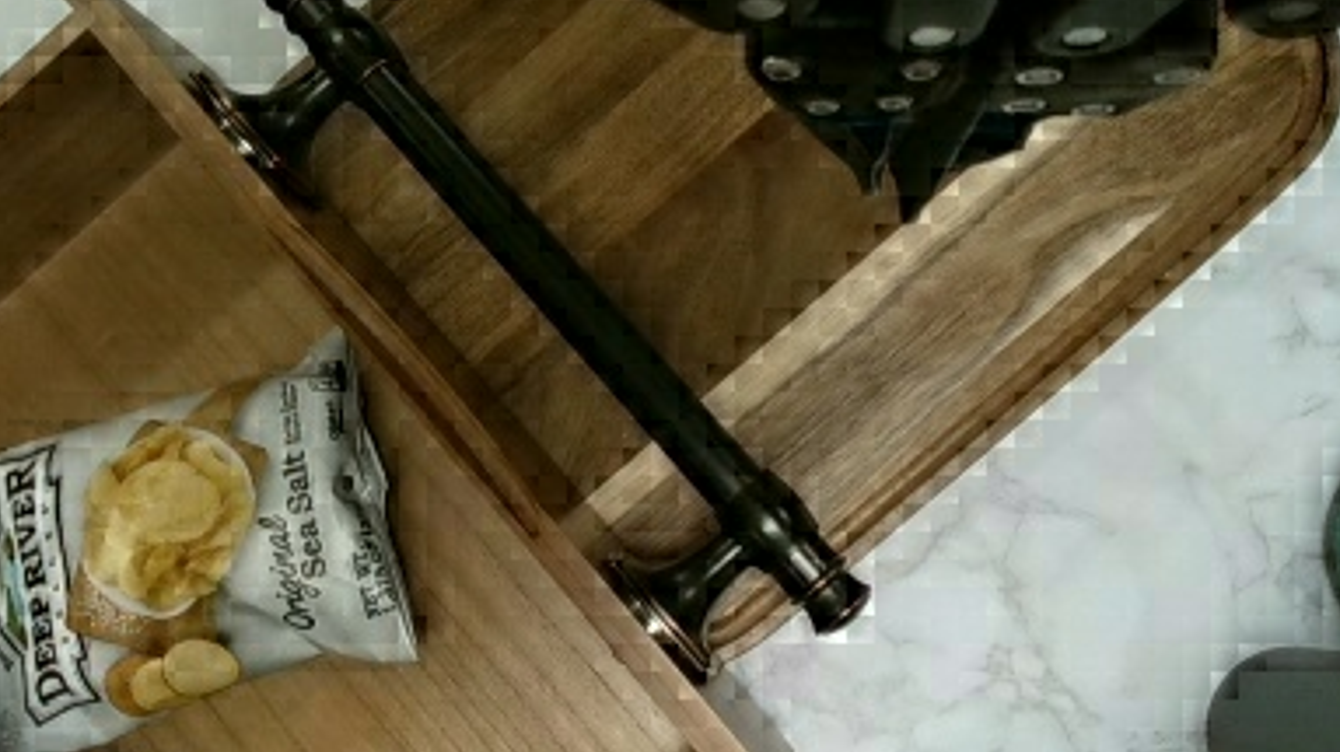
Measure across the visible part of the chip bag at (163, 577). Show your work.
True span ≈ 10.9 cm
Endpoints: (113, 420), (201, 697)
Span in the image = √((201 - 113)² + (697 - 420)²) = 291 px
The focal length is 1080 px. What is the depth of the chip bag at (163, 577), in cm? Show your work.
Depth = focal length × true span / span in the image = 1080 × 10.9 / 291 = 40.5 cm
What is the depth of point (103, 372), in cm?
44.4
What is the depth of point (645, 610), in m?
0.35
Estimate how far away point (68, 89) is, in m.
0.39
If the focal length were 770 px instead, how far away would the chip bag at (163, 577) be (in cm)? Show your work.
Depth = focal length × true span / span in the image = 770 × 10.9 / 291 = 28.8 cm
